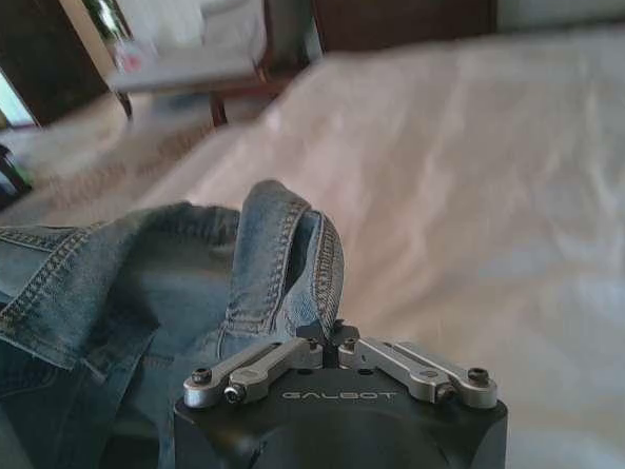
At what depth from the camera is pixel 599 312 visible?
505mm

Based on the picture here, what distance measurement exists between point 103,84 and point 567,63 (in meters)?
4.718

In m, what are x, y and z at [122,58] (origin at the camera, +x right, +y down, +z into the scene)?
(-1.582, -1.470, 3.397)

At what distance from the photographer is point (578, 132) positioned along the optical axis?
82.5 centimetres

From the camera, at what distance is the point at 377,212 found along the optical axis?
0.748 m

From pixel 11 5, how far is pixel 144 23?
3.992ft

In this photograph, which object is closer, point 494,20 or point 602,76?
point 602,76

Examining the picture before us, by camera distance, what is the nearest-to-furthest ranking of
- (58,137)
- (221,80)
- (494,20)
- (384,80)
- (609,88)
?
(609,88) → (384,80) → (494,20) → (221,80) → (58,137)

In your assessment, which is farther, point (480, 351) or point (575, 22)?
point (575, 22)

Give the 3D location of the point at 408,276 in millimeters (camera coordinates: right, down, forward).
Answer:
(143, 63, 617)

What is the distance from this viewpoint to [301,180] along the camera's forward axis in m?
0.905

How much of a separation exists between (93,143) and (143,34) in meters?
1.242

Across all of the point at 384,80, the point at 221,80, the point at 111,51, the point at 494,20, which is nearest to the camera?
the point at 384,80

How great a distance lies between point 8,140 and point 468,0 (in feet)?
14.113

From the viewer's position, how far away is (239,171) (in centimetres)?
100.6

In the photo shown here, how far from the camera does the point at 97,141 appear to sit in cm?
341.3

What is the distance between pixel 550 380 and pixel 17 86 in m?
4.836

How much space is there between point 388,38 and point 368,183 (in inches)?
91.26

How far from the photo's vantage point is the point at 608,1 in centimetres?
261.3

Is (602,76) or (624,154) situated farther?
(602,76)

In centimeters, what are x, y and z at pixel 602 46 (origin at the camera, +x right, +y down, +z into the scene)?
(78.2, -50.7, 112.1)

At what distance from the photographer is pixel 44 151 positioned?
3.558 meters

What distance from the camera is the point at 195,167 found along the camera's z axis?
1.491 meters
